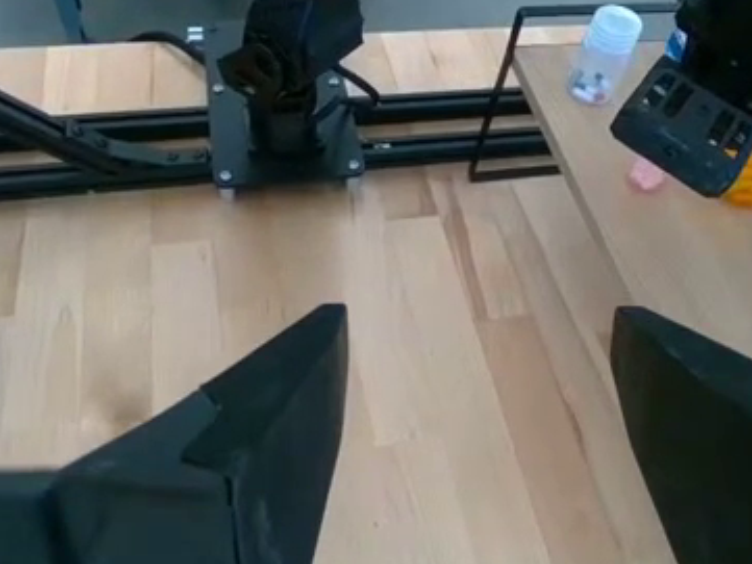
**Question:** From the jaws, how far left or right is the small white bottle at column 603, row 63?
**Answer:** Just about 4.6 inches to the right.

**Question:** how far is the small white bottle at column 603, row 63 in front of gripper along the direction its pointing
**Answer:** 14.5 inches more.

